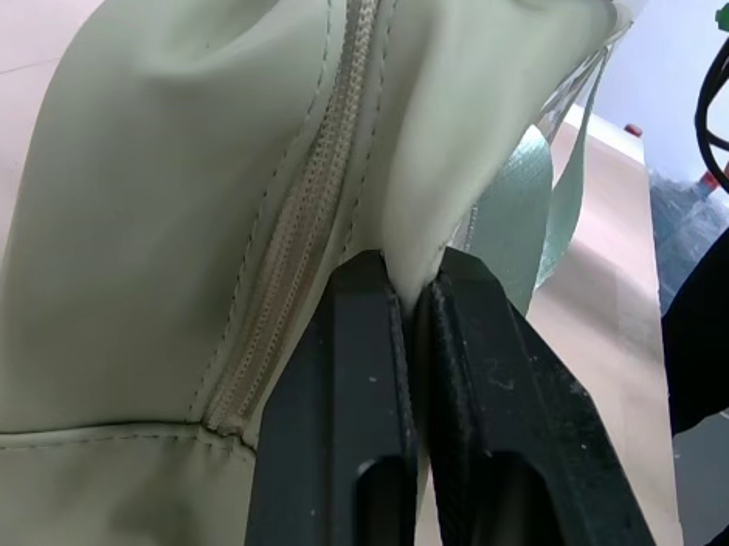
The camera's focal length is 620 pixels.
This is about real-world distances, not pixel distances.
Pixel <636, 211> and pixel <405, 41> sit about 49.9 centimeters from each other.
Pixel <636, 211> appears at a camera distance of 53.6 centimeters.
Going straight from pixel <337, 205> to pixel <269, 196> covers 1.2 centimeters.
